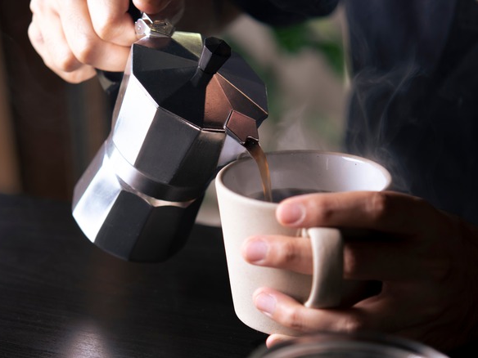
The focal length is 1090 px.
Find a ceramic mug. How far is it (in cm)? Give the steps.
Location: (264, 222)
Endpoints: (261, 330), (312, 150)
Apparent size = √((312 − 261)² + (330 − 150)²) = 187 px
Physical size ≈ 9.9 cm
Distance = focal length × physical size / apparent size = 1090 × 9.9 / 187 = 57.7 cm
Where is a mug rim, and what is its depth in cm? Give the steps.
Location: (295, 151)
Endpoints: (217, 176), (387, 169)
Apparent size = √((387 − 217)² + (176 − 169)²) = 170 px
Physical size ≈ 9.3 cm
Distance = focal length × physical size / apparent size = 1090 × 9.3 / 170 = 59.6 cm
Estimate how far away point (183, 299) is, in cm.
67.9
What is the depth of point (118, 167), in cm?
65.4
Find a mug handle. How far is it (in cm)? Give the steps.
Location: (326, 266)
Endpoints: (326, 227), (326, 307)
Apparent size = 307 − 227 = 80 px
Physical size ≈ 3.9 cm
Distance = focal length × physical size / apparent size = 1090 × 3.9 / 80 = 53.1 cm
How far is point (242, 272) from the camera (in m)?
0.578
